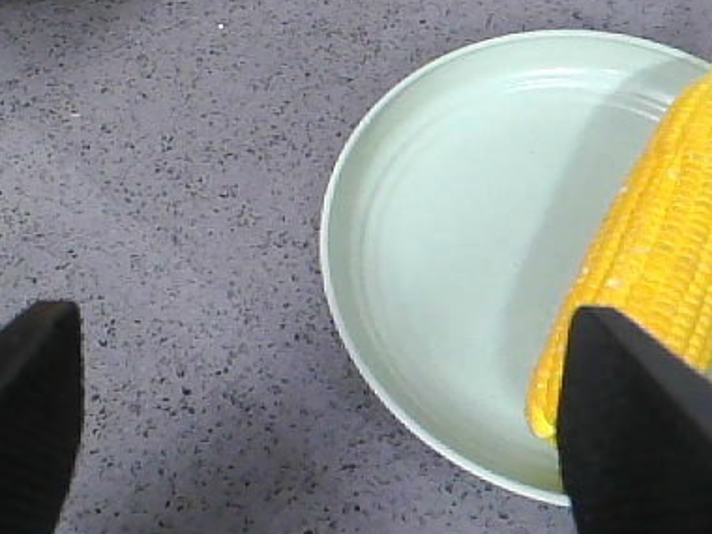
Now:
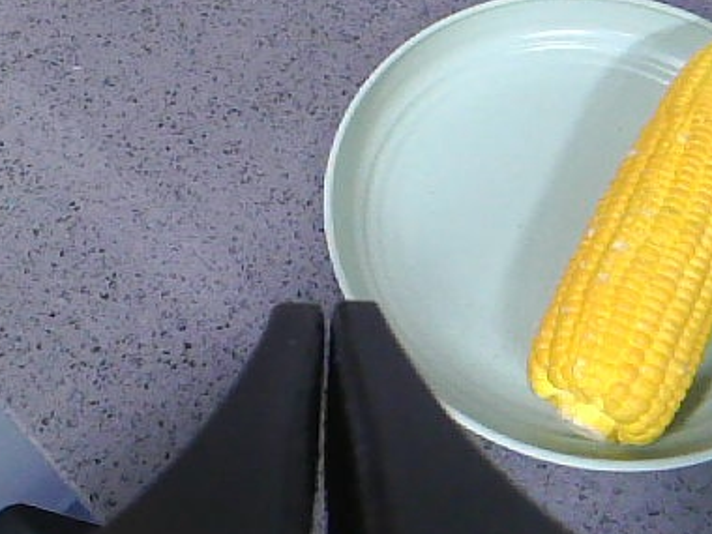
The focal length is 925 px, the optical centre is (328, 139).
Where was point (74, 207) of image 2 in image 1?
[72, 254]
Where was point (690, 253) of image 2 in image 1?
[683, 290]
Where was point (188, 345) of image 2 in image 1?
[187, 391]
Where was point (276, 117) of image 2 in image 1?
[272, 159]
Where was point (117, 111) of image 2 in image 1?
[114, 157]
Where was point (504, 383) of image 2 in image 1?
[503, 423]
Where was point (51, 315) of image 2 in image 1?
hidden
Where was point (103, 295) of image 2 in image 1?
[102, 342]
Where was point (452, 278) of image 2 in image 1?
[449, 318]
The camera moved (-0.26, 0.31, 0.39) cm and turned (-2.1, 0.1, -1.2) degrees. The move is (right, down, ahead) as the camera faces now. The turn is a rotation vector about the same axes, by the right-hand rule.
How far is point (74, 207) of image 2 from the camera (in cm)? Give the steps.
Match in image 1: (72, 254)
Lens distortion: small
With the camera's turn undone = (72, 254) rotated by (2.1, -0.1, 1.2) degrees = (69, 214)
Disparity in y = 214 − 207 = 7 px, too small to triangulate
Estimated depth ≈ 38.3 cm
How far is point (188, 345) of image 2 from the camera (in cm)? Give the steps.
Match in image 1: (187, 391)
Lens distortion: small
With the camera's turn undone = (187, 391) rotated by (2.1, -0.1, 1.2) degrees = (182, 352)
Disparity in y = 352 − 345 = 7 px, too small to triangulate
Estimated depth ≈ 34.7 cm
